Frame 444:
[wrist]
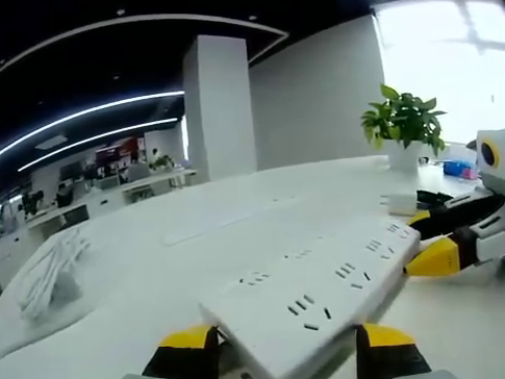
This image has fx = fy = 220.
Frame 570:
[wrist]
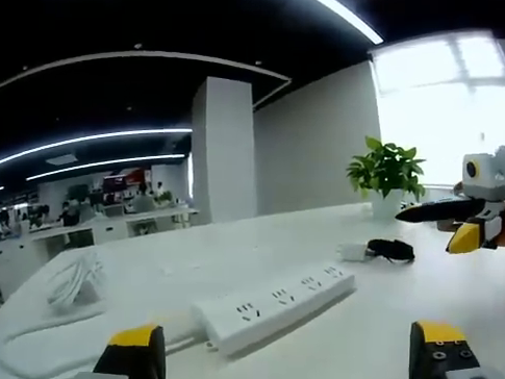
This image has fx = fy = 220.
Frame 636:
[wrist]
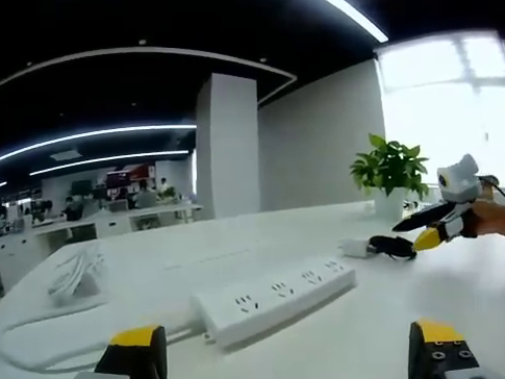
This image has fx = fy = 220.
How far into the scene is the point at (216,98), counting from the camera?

roughly 278.3 centimetres

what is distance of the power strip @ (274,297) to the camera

roughly 20.3 centimetres

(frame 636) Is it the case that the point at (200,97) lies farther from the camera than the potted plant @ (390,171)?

yes

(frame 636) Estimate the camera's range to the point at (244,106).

roughly 297.3 centimetres

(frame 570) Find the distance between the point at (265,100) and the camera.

roughly 374.6 centimetres

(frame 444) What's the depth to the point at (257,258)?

roughly 22.6 centimetres

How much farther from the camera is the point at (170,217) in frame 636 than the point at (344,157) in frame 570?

157.6 centimetres

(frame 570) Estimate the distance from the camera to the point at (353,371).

roughly 11.2 centimetres

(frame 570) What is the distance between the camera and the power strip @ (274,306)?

roughly 19.9 centimetres

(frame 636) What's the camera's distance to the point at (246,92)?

roughly 298.4 centimetres

